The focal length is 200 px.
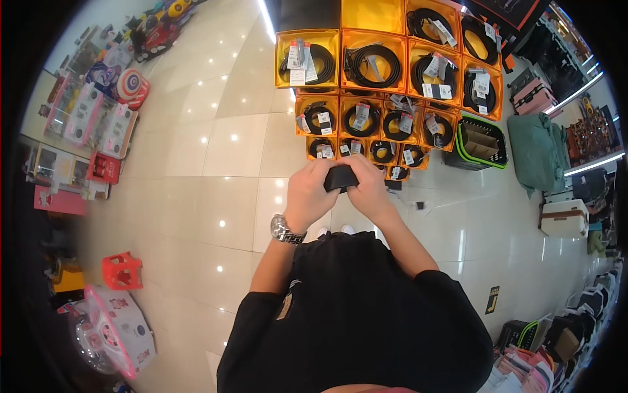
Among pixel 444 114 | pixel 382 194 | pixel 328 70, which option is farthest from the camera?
pixel 444 114

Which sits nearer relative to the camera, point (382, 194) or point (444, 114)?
point (382, 194)

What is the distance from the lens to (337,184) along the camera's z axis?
333 mm

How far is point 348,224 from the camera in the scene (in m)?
1.484

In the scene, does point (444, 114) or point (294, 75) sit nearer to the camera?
point (294, 75)

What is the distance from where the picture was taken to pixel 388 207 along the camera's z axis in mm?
349

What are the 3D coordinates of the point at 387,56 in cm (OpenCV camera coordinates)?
(15.2, -34.1, 35.4)

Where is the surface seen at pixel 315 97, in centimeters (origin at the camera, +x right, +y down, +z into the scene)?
(-2.2, -36.9, 62.5)

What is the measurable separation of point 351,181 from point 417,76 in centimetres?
31.6

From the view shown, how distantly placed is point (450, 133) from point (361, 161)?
1.816ft

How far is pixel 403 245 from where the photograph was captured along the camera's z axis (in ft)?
1.204

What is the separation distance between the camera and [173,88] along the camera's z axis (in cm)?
182.8

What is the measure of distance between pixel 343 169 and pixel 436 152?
1.517 meters

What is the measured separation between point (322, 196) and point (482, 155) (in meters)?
1.554

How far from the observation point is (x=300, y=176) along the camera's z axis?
32.6 centimetres

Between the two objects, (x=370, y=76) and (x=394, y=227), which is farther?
(x=370, y=76)

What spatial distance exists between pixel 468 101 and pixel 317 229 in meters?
1.338

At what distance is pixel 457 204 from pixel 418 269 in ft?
4.912

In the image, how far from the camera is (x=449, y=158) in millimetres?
1393

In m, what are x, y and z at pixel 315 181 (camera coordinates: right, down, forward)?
(-0.010, -0.034, 0.304)

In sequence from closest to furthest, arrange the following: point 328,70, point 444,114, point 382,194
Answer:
1. point 382,194
2. point 328,70
3. point 444,114

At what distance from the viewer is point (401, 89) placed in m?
0.379

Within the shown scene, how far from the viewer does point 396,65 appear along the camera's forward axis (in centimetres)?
35.8
